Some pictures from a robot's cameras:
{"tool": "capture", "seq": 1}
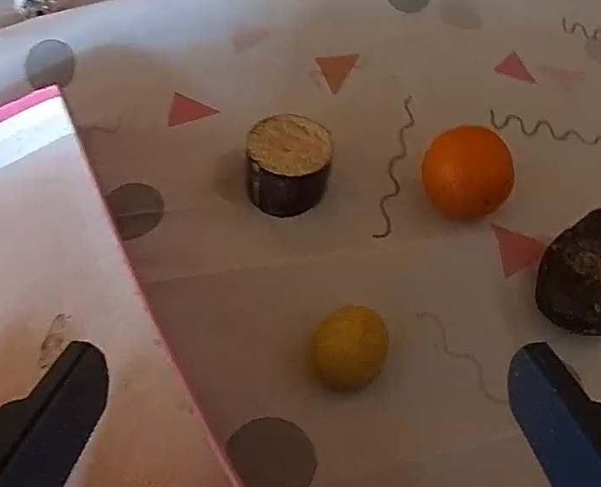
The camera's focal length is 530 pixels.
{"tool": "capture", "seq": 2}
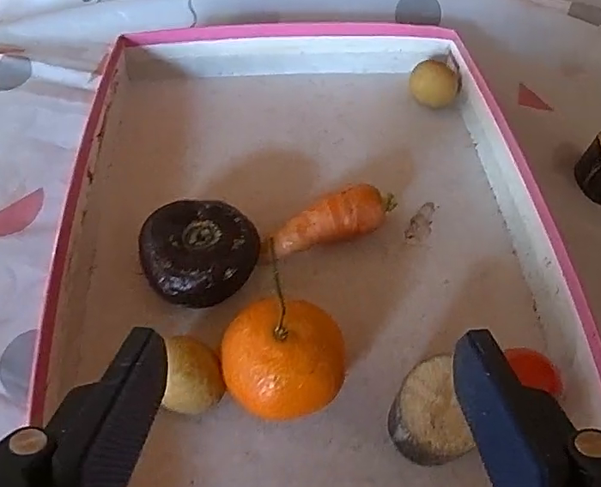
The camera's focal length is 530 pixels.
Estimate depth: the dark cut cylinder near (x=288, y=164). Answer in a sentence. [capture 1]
The dark cut cylinder near (x=288, y=164) lies at roughly 8.1 in from the camera.

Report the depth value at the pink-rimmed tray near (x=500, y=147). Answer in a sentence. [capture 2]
Measured from the camera, the pink-rimmed tray near (x=500, y=147) is 9.0 in away.

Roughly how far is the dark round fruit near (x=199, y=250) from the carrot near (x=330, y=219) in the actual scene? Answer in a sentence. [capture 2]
A string stretched from the dark round fruit near (x=199, y=250) to the carrot near (x=330, y=219) would measure 2.1 in.

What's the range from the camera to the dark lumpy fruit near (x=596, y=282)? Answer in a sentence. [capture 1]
The range from the camera to the dark lumpy fruit near (x=596, y=282) is 7.0 in.

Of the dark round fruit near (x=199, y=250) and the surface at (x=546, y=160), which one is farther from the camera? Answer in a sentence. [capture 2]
Ranking the surface at (x=546, y=160) and the dark round fruit near (x=199, y=250) by depth, the farther comes out as the surface at (x=546, y=160).

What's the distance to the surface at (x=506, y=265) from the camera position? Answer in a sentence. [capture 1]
From where the picture was taken, the surface at (x=506, y=265) is about 8.2 in away.

